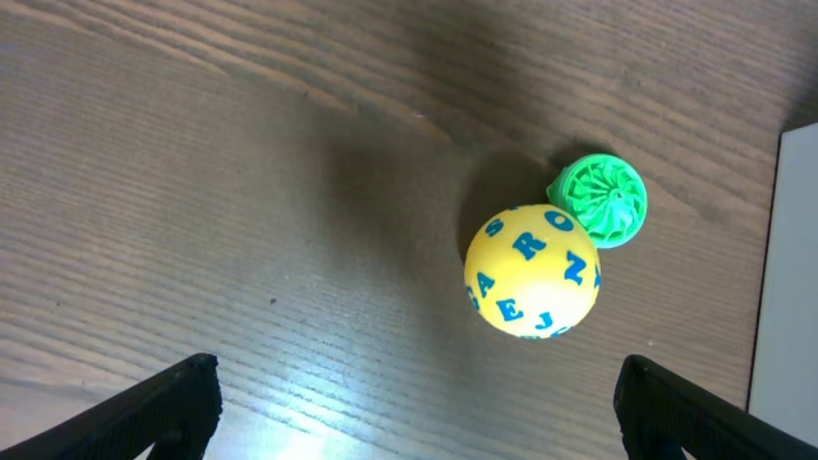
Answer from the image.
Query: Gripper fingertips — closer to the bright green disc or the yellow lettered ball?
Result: The yellow lettered ball
